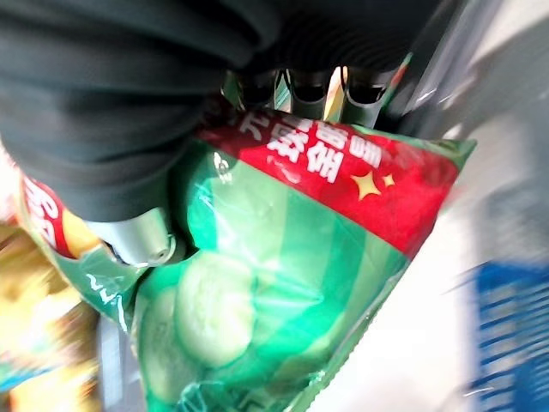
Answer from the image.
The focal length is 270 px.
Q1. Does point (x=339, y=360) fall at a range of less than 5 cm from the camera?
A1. No

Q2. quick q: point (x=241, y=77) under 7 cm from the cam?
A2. No

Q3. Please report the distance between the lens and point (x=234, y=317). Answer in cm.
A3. About 8.8 cm

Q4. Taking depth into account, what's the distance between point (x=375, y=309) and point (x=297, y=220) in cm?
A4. About 4.1 cm

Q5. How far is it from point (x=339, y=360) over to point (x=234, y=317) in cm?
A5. About 3.9 cm

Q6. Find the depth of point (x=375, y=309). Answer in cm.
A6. About 9.3 cm

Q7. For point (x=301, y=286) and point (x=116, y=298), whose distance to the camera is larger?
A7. Point (x=116, y=298)

